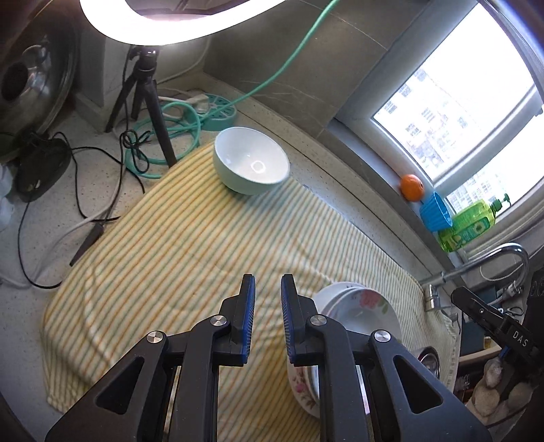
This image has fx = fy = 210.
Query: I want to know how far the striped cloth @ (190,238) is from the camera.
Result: 240 millimeters
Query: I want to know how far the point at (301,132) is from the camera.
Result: 448 millimeters
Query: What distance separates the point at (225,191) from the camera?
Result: 294 millimeters
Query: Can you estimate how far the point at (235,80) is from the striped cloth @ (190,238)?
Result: 417 millimeters
